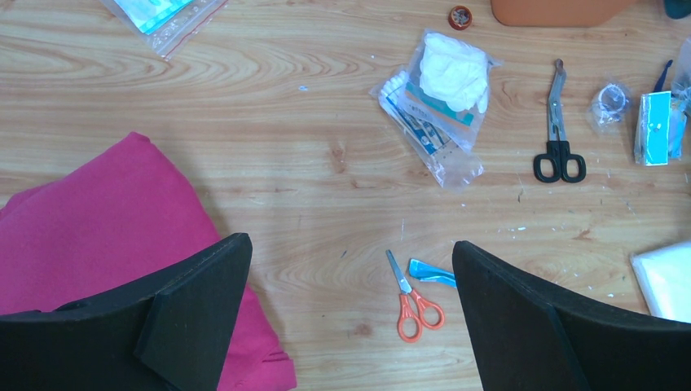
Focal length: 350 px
Looking at the image, is the pink cloth seen at (104, 226) situated on the gripper's left or right? -> left
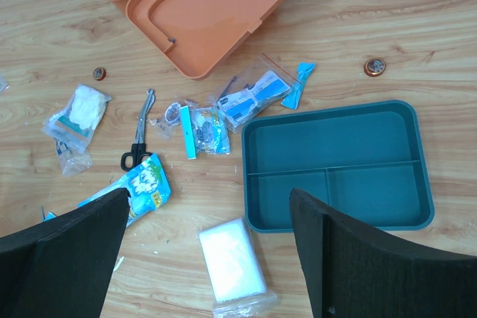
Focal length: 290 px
Looking at the image, is the small teal packet seen at (291, 101) situated on the gripper's left or right? -> right
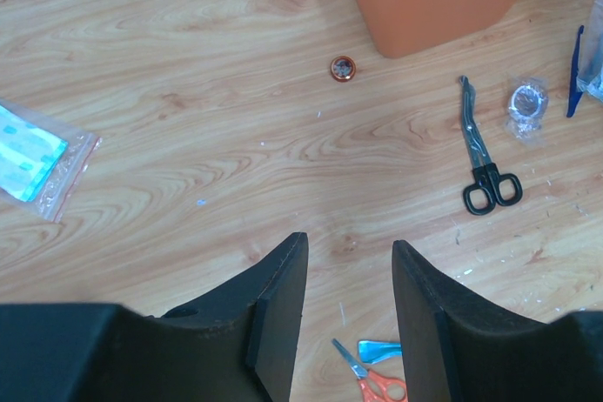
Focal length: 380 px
Looking at the image, is the small teal packet seen at (19, 151) situated on the gripper's left or right? -> left
